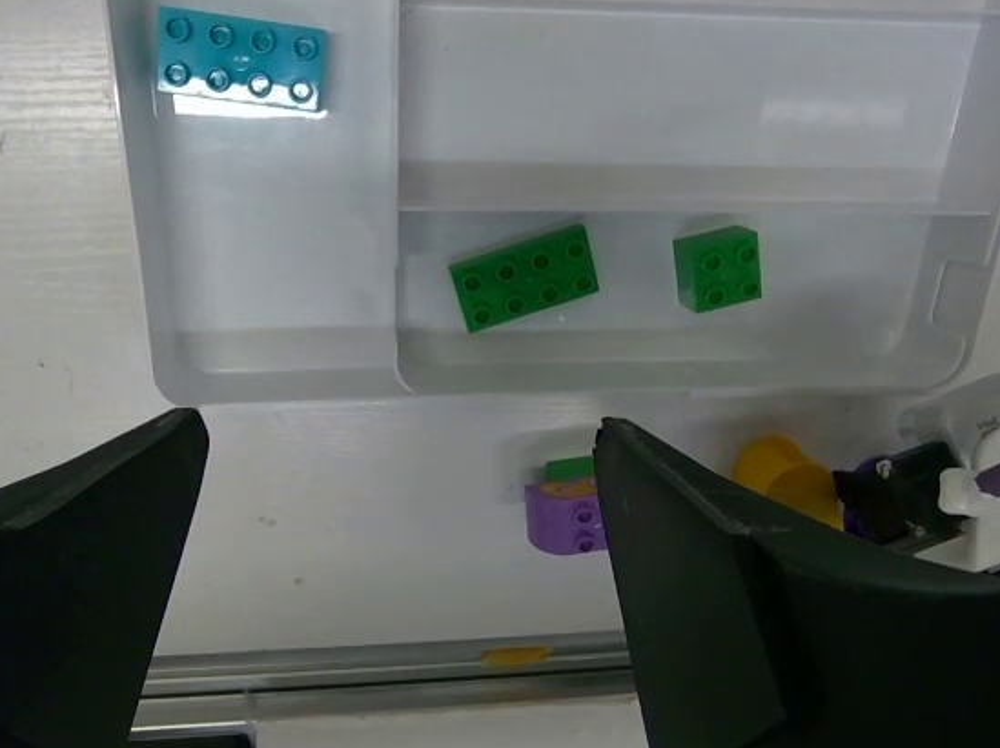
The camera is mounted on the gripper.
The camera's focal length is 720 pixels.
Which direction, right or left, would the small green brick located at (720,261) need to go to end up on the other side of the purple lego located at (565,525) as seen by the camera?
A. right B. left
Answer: B. left
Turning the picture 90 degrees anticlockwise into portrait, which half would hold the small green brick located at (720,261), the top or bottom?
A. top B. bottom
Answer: A. top
